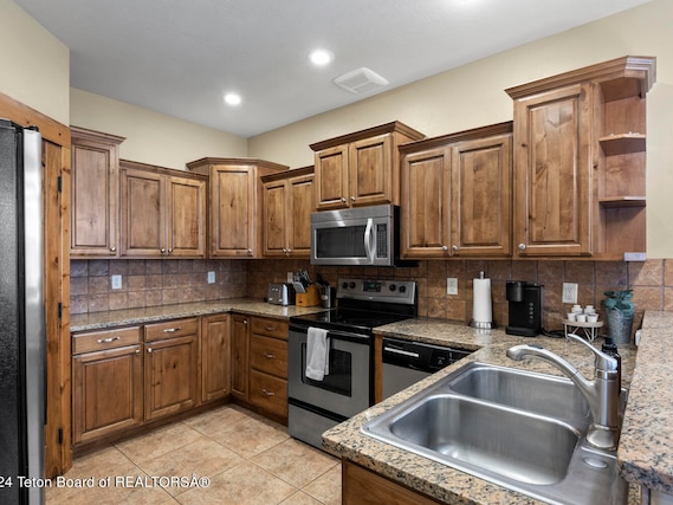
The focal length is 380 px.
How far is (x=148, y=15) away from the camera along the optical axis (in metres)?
2.18

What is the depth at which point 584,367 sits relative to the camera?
5.09ft

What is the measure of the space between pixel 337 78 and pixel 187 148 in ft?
6.12

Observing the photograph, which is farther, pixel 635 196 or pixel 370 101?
pixel 370 101

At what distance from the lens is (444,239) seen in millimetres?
2466

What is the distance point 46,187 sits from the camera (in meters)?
2.22

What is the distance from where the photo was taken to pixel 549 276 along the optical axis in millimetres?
2335

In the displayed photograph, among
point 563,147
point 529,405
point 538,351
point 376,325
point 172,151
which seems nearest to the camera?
point 538,351

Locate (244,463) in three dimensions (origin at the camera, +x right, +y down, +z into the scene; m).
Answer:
(-0.61, 1.40, 2.51)

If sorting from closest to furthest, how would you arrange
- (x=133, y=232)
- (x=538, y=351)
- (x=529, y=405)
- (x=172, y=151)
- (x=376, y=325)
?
(x=538, y=351) < (x=529, y=405) < (x=376, y=325) < (x=133, y=232) < (x=172, y=151)

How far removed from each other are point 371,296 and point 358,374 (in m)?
0.81

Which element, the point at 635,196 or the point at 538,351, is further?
the point at 635,196

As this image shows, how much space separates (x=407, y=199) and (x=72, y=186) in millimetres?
2400

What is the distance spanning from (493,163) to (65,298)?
9.05ft

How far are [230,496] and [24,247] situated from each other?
1.82 metres

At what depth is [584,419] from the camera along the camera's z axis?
1118mm

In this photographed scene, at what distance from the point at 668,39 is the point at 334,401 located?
2877mm

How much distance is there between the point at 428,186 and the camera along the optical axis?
254 centimetres

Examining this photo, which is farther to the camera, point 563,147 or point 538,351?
point 563,147

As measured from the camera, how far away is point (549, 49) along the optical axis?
2.34 m

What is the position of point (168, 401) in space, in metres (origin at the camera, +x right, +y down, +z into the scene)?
(-1.34, 1.19, 3.03)

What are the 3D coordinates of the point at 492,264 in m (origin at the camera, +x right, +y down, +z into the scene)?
(1.08, 0.08, 2.56)

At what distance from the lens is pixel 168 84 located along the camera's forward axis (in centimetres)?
305
